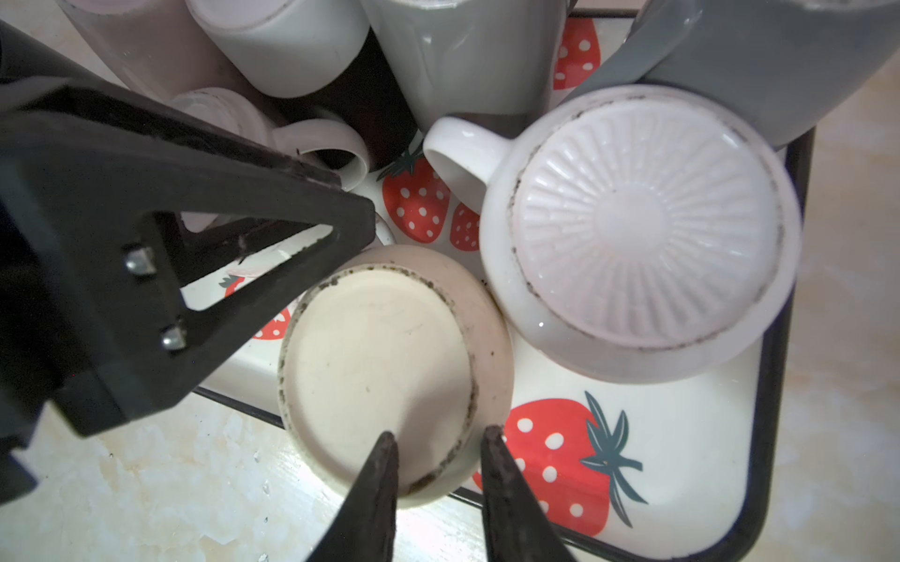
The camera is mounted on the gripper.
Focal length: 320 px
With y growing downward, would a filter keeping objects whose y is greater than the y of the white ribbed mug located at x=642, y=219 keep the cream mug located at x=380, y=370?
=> yes
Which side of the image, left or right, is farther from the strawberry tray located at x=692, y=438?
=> left
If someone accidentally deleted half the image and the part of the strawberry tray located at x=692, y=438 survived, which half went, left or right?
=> left
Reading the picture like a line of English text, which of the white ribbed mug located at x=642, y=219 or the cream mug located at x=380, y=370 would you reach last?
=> the white ribbed mug
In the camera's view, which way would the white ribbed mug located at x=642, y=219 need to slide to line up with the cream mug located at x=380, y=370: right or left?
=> left
